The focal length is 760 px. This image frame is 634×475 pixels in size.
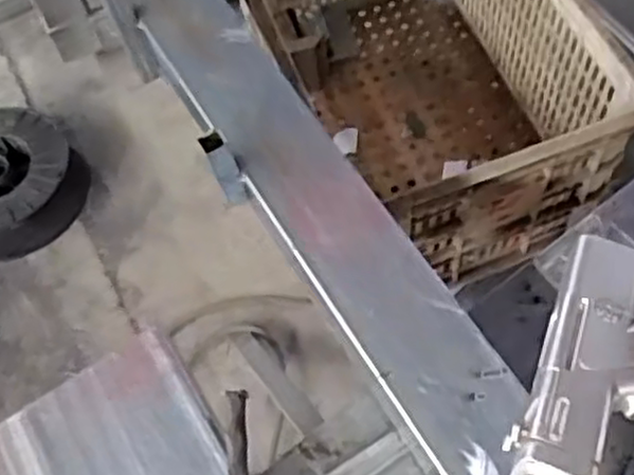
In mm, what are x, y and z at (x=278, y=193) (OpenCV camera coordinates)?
(-29, -37, 615)

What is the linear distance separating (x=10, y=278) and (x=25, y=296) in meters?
0.046

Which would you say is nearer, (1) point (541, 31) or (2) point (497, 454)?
(2) point (497, 454)

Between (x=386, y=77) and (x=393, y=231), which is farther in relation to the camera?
(x=386, y=77)

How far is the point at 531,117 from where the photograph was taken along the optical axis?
1037mm

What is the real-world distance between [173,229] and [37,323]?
10.34 inches

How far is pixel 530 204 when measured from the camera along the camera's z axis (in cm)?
84.1

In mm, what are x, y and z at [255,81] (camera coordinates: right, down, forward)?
(-52, -136, 660)

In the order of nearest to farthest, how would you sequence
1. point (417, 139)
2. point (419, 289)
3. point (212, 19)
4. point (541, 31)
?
point (419, 289) → point (212, 19) → point (541, 31) → point (417, 139)

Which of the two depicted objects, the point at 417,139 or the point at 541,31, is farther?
the point at 417,139

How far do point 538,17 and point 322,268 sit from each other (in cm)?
52.0

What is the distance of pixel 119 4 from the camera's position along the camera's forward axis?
721mm

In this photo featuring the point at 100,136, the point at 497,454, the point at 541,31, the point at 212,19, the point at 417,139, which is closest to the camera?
the point at 497,454

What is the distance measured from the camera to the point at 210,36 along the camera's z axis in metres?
0.703

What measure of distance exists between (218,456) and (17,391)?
860 millimetres

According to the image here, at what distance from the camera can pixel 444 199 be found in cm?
73.2

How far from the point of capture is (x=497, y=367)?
0.536 m

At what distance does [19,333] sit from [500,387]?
3.411ft

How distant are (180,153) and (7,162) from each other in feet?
0.947

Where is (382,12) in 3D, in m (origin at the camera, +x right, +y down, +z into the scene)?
(0.102, -0.357, 1.164)

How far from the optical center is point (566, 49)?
34.22 inches

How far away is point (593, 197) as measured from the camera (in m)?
0.896

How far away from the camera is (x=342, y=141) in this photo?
1062mm
